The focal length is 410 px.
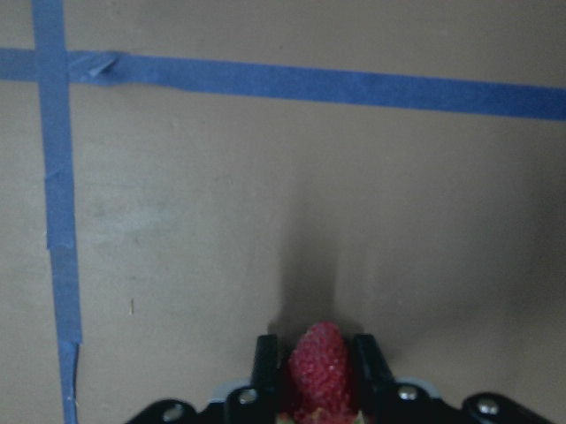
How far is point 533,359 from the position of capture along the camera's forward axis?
15.7 centimetres

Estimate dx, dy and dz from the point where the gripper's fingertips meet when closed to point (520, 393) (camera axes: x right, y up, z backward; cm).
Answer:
(8.1, -1.4, -0.1)

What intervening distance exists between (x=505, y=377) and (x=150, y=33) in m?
0.18

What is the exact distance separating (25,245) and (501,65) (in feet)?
0.58

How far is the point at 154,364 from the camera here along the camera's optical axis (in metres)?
0.16

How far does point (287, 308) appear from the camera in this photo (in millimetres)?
155

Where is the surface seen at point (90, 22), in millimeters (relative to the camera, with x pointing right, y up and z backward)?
(-61, 61, -130)

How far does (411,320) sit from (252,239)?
0.220 feet

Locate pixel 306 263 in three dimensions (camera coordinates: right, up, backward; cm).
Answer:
(0.8, -1.8, -15.0)

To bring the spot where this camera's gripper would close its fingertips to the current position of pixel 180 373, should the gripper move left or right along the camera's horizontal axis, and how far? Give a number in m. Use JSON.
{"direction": "left", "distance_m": 0.054}

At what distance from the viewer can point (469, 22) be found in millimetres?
126

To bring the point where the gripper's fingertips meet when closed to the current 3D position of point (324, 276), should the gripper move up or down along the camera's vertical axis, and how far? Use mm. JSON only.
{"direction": "up", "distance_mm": 35}

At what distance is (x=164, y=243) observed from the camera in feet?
0.49

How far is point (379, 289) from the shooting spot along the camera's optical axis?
152 mm

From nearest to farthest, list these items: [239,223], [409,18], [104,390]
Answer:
[409,18], [239,223], [104,390]

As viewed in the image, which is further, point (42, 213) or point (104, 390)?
point (104, 390)

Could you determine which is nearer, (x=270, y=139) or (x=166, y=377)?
(x=270, y=139)

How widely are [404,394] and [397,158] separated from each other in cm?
7.3

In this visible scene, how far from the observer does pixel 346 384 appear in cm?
13.2

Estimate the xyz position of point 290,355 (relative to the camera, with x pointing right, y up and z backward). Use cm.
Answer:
(0.2, -5.1, -14.7)

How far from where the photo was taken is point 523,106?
0.13 meters

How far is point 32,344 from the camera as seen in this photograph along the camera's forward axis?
164mm

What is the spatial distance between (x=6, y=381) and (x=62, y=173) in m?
0.10

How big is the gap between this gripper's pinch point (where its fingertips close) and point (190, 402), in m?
0.06

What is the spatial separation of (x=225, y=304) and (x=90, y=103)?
85 mm

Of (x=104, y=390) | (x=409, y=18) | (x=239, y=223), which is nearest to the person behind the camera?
(x=409, y=18)
